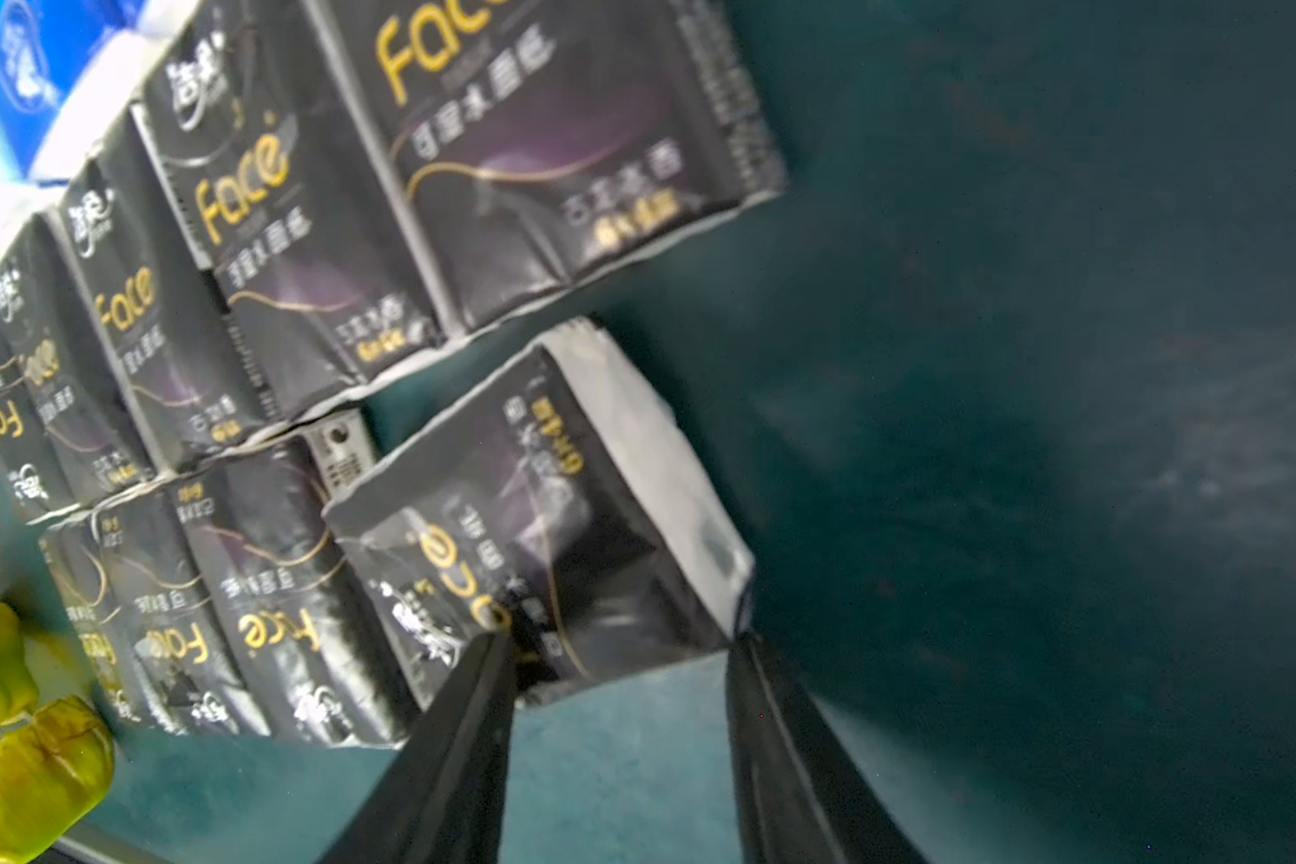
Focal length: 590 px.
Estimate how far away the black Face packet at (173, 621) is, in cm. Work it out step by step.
Actual span: about 6.0 cm
Edge pixels: (123, 496), (220, 734)
Apparent span = sqrt((220 - 123)^2 + (734 - 496)^2) = 257 px
Depth = focal length * actual span / apparent span = 590 * 6.0 / 257 = 13.8 cm
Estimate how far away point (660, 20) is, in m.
0.064
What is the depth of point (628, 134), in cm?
6.7
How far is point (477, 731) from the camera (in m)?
0.073
